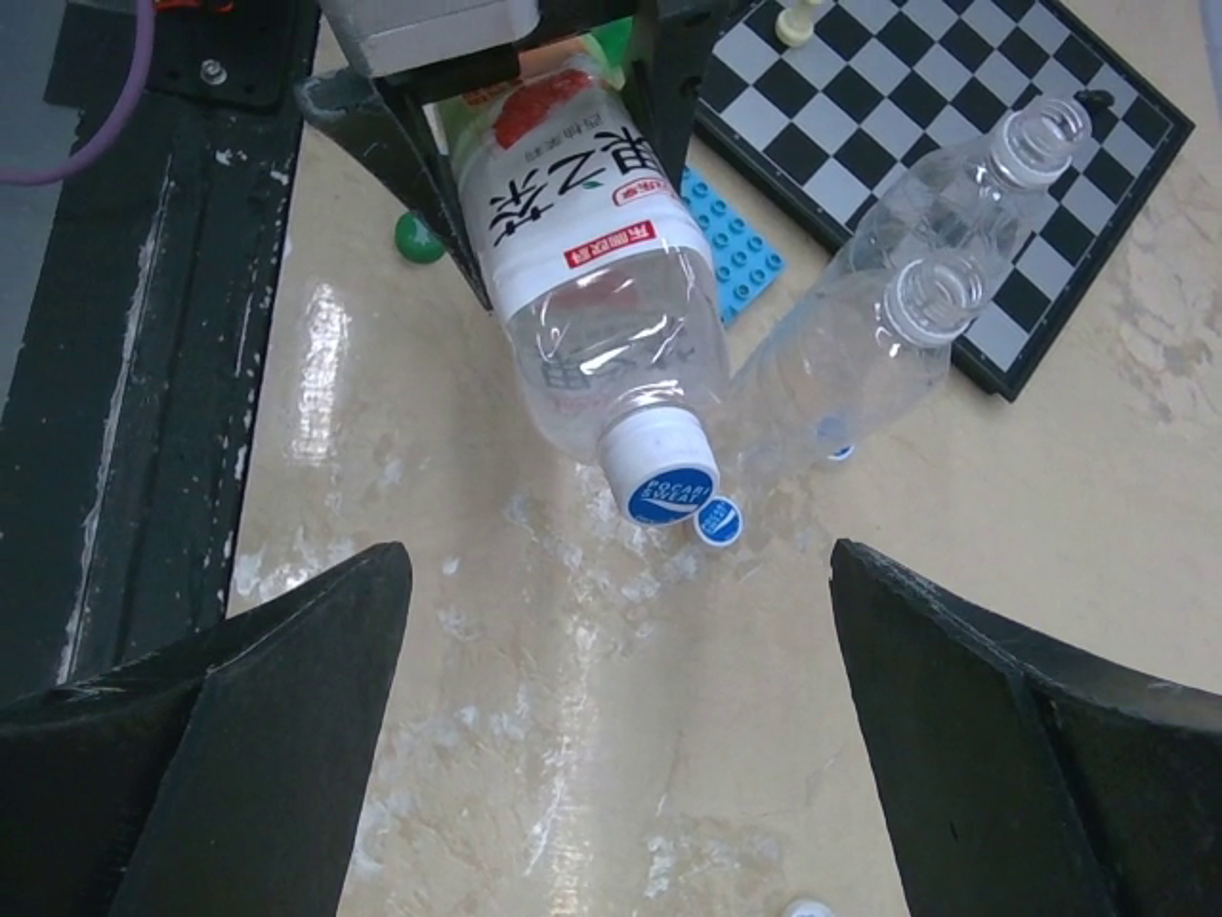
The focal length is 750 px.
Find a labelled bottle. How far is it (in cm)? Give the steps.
Location: (596, 262)
Endpoints: (502, 323), (709, 255)
Apparent size = √((709 − 502)² + (323 − 255)²) = 218 px
True size ≈ 6.3 cm
Depth = focal length × true size ÷ apparent size = 750 × 6.3 ÷ 218 = 21.7 cm
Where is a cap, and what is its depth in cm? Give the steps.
Location: (655, 457)
Endpoints: (637, 414), (682, 519)
Apparent size = √((682 − 637)² + (519 − 414)²) = 114 px
True size ≈ 3.3 cm
Depth = focal length × true size ÷ apparent size = 750 × 3.3 ÷ 114 = 21.7 cm
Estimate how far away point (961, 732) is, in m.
0.092
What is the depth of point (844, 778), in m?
0.419
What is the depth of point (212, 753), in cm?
7.9
